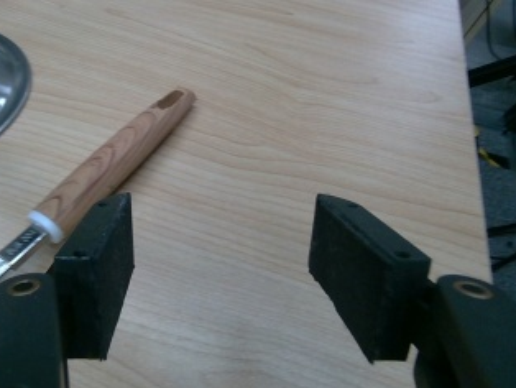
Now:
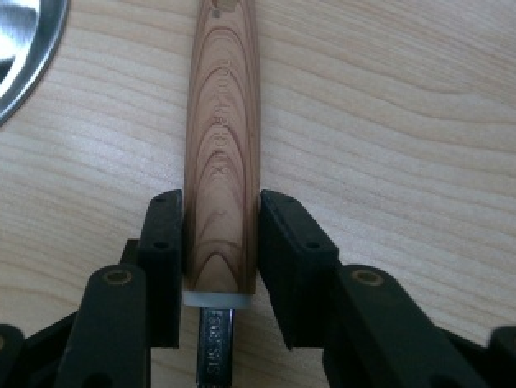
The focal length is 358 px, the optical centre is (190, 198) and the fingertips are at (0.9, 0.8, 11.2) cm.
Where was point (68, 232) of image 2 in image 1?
[1, 217]
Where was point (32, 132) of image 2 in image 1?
out of view
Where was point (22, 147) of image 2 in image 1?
out of view
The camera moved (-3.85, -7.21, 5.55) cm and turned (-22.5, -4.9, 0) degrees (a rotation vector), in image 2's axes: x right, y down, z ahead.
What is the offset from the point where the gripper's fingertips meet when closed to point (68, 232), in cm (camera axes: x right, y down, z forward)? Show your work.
In image 1: (1, 217)
Lens distortion: small
Corrected for the turn = (1, 217) rotated by (22.5, 4.9, 0) degrees = (29, 74)
Disparity in y = 74 - 232 = -158 px
Pixels from centre = 74 - 198 = -124 px
Depth = (focal length · move down - pixels from centre · move ahead) / disparity = (358 · (-7.21) - (-124) · 5.55) / (-158) = (-2581.18 - (-688.2)) / (-158) = -1892.98 / (-158) = 12.0 cm
Right of the camera = (x - centre x) · depth / focal length = (68 - 190) · 12.0 / 358 = -4.1 cm
Down from the camera = (y - centre y) · depth / focal length = (232 - 198) · 12.0 / 358 = 1.1 cm
From the fingertips = (right, down, depth) - fingertips = (-4.1, 1.1, 12.0) - (0.9, 0.8, 11.2) = (-5.0, 0.3, 0.8) cm
Is that point where the fingertips would close? no
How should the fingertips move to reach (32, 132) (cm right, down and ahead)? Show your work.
In image 1: out of view, so can't triangulate
Depth by eye ≈ 12.7 cm
Right of the camera = (x - centre x) · depth / focal length = (32 - 190) · 12.7 / 358 = -5.6 cm
Down from the camera = (y - centre y) · depth / focal length = (132 - 198) · 12.7 / 358 = -2.3 cm
From the fingertips = (right, down, depth) - fingertips = (-5.6, -2.3, 12.7) - (0.9, 0.8, 11.2) = (-6.5, -3.1, 1.5) cm
Is that point where the fingertips would close? no
